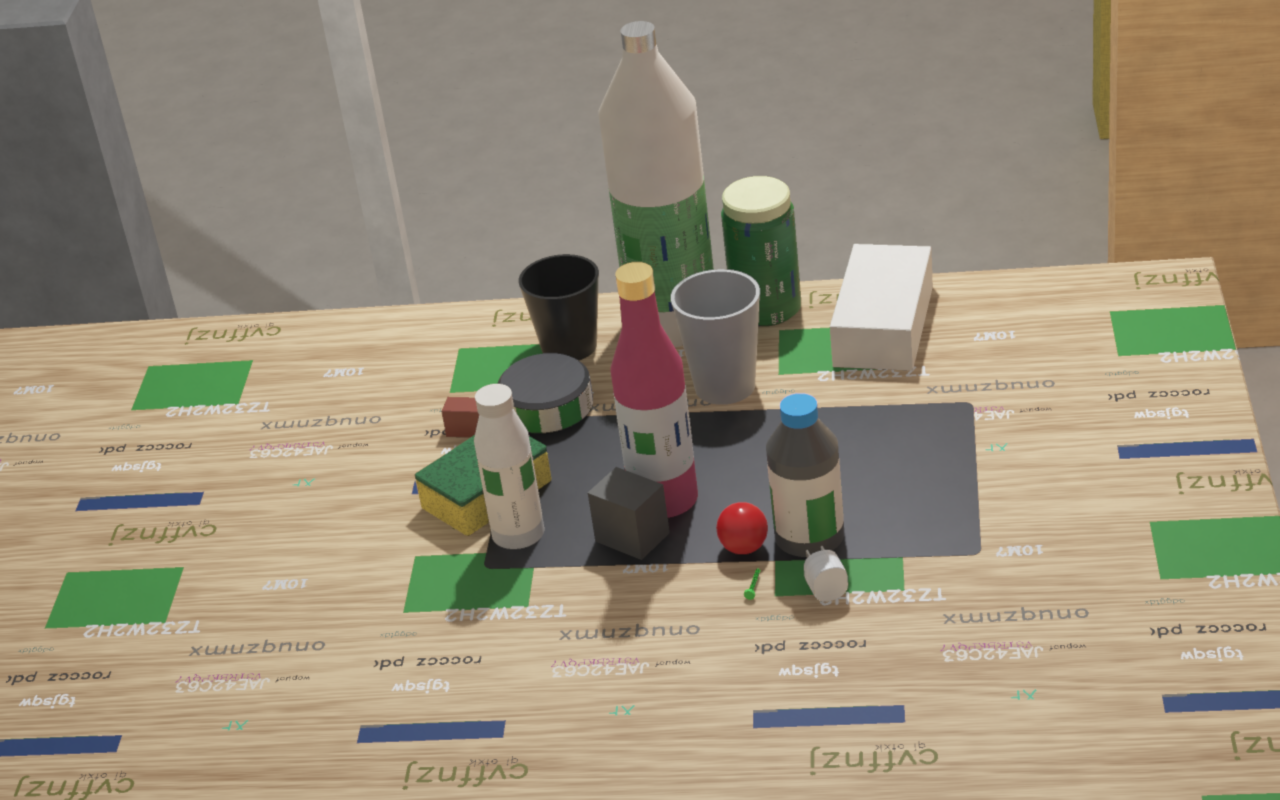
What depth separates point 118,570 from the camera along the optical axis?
1977 millimetres

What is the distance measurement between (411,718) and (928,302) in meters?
0.680

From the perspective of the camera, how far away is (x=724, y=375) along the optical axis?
2.051 meters

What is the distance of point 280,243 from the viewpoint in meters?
3.996

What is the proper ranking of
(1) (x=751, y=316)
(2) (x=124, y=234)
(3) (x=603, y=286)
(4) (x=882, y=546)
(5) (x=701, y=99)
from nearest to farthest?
1. (4) (x=882, y=546)
2. (1) (x=751, y=316)
3. (2) (x=124, y=234)
4. (3) (x=603, y=286)
5. (5) (x=701, y=99)

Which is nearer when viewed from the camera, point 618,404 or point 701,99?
point 618,404

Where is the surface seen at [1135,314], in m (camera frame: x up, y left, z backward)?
(0.079, -0.458, -2.119)

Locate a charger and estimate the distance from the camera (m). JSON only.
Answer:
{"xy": [825, 575], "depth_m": 1.827}

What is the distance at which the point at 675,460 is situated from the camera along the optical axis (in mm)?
1922

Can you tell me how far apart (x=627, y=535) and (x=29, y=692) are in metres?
0.503

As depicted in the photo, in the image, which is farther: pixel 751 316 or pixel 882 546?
pixel 751 316

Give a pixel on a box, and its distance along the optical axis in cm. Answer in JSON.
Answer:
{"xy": [882, 307], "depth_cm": 209.1}

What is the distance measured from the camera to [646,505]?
6.211 feet

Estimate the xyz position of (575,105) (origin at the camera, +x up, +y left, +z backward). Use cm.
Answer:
(55.0, 12.1, -428.2)

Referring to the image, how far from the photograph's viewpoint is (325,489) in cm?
203.8

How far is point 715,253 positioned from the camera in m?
3.816

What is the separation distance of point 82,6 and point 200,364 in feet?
3.246

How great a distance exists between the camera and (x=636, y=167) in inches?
80.54

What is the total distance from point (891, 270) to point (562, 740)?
61.9 centimetres
